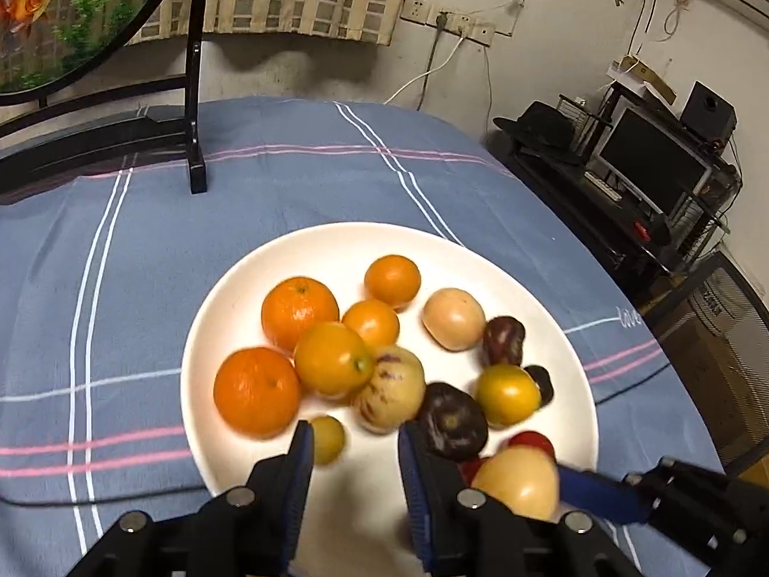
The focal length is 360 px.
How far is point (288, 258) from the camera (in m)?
0.24
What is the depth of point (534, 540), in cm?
6.7
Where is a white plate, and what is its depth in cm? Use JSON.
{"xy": [353, 552], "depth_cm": 14.8}
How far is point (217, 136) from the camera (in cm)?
37.9
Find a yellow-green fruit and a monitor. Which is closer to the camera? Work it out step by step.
Yellow-green fruit: pixel (326, 430), depth ≈ 16.9 cm
Monitor: pixel (640, 157), depth ≈ 89.1 cm
Compare the depths: 16.9 < 89.1
Answer: yellow-green fruit
